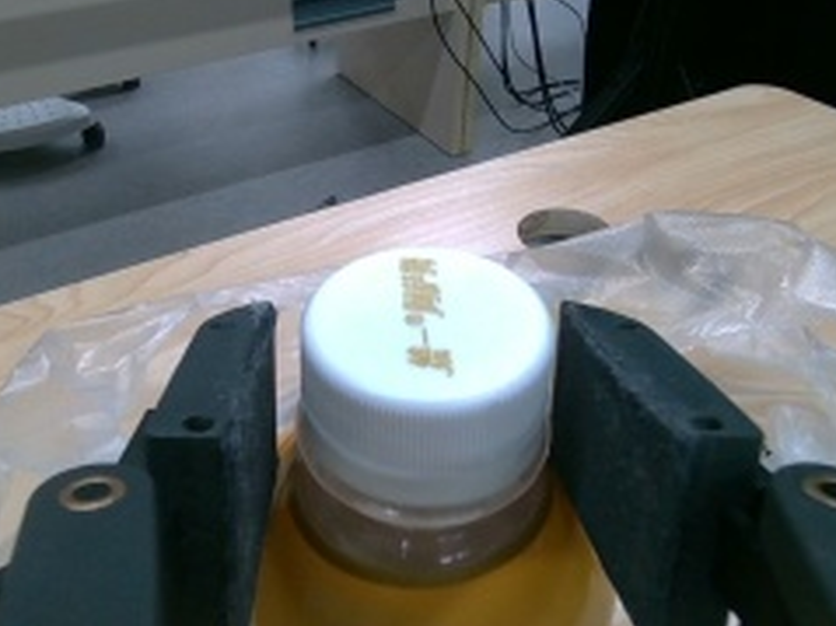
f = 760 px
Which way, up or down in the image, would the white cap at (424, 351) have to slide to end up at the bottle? down
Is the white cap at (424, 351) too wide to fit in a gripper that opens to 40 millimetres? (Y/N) N
